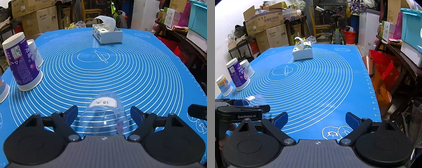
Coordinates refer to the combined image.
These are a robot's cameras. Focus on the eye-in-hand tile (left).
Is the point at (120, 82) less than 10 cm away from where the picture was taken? nope
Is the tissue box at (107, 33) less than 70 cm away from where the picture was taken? yep
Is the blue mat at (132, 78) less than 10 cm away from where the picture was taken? nope
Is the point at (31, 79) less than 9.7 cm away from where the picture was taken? nope
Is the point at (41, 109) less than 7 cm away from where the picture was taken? nope
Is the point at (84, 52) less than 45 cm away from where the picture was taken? yep
